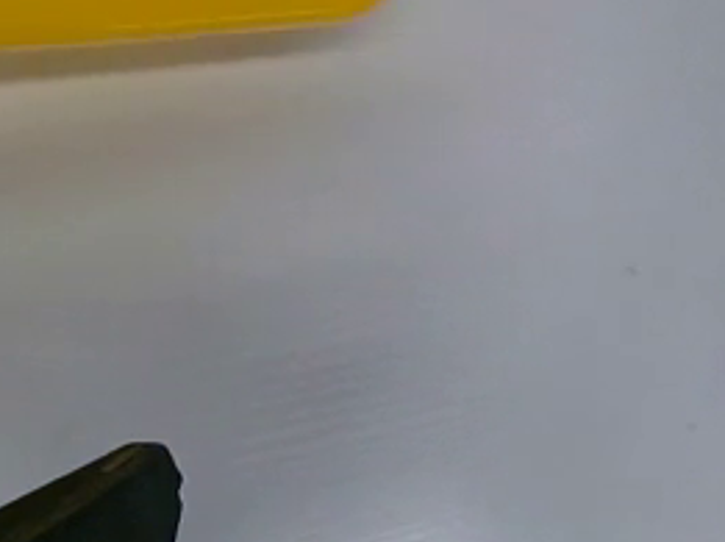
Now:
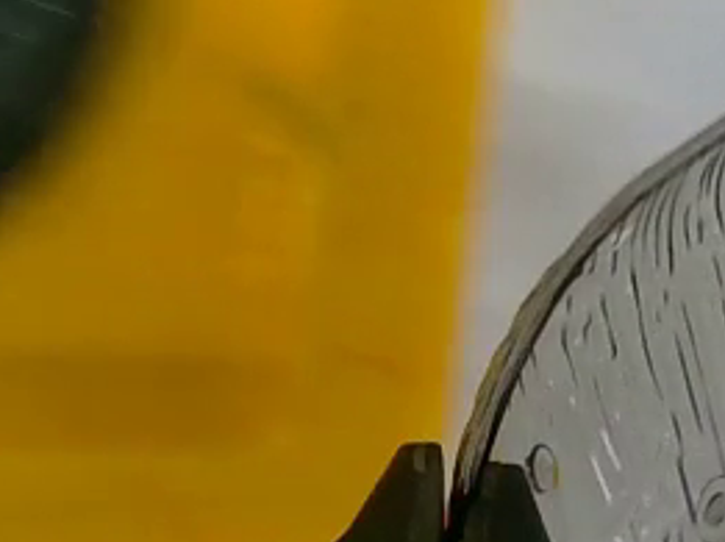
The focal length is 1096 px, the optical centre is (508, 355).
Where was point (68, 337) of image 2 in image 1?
out of view
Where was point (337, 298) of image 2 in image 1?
out of view
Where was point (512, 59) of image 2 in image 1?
out of view
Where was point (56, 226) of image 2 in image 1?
out of view
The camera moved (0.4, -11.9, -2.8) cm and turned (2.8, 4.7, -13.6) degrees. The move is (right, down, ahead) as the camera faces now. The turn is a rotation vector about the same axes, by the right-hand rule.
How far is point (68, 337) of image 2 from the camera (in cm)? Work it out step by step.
Same point in image 1: out of view, so can't triangulate
Depth ~ 27.1 cm
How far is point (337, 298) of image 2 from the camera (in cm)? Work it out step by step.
Same point in image 1: out of view, so can't triangulate
Depth ~ 27.7 cm
